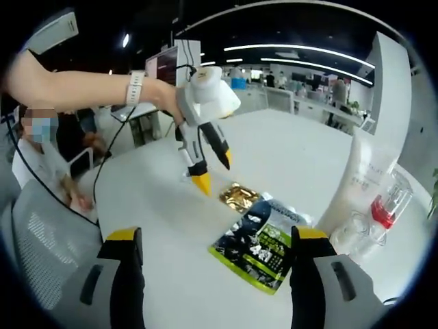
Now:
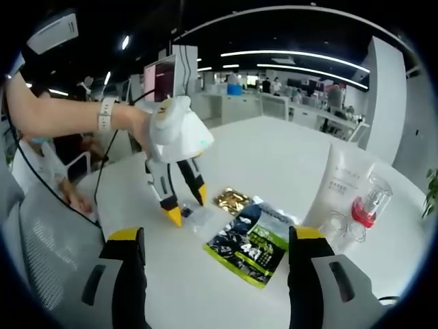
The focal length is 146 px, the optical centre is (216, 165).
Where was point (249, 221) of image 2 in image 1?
[258, 220]
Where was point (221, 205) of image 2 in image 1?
[227, 202]
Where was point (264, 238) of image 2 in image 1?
[275, 239]
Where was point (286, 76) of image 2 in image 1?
[290, 70]
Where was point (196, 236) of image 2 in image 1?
[201, 237]
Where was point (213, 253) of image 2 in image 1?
[219, 256]
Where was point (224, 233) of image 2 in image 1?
[232, 233]
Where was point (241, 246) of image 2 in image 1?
[250, 248]
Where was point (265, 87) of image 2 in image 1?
[270, 81]
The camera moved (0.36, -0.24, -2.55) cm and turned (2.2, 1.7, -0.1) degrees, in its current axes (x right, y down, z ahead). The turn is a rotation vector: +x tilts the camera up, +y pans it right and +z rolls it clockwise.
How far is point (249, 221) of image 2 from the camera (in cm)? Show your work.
Match in image 1: (258, 220)
Lens distortion: too large to triangulate
Depth by eye ≈ 25.0 cm
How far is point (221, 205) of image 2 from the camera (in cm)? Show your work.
Match in image 1: (227, 202)
Lens distortion: small
Without the rotation = (227, 202) rotated by (-2.2, -1.7, 0.1) degrees = (223, 208)
Shift in y = 208 − 205 = 3 px, too small to triangulate
Depth by eye ≈ 29.3 cm
